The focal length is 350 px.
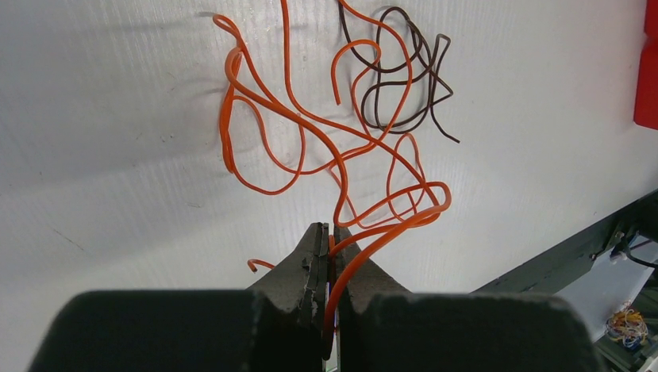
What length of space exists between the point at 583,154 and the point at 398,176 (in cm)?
26.2

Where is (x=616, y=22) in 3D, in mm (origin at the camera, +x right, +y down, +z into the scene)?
(241, -137, 282)

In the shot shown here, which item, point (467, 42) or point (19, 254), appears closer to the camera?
point (19, 254)

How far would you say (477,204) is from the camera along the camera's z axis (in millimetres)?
310

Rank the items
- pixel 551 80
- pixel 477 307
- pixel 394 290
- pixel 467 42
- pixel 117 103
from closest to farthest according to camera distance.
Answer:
pixel 477 307, pixel 394 290, pixel 117 103, pixel 467 42, pixel 551 80

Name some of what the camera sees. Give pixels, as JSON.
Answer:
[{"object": "orange wire", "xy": [344, 166]}, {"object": "dark brown wire", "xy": [403, 82]}]

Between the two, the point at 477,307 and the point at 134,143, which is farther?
the point at 134,143

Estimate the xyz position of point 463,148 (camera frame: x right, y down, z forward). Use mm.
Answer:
(103, -29, 263)

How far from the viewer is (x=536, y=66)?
0.259 m

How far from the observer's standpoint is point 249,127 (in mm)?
175

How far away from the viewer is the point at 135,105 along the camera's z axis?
0.147 m

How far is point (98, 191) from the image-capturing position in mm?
156

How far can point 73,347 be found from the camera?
0.098ft

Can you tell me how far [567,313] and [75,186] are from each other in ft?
0.587

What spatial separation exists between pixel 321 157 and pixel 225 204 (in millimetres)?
61

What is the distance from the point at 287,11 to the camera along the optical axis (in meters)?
0.158

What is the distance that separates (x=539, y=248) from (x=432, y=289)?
7.27 inches

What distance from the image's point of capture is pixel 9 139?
0.436ft
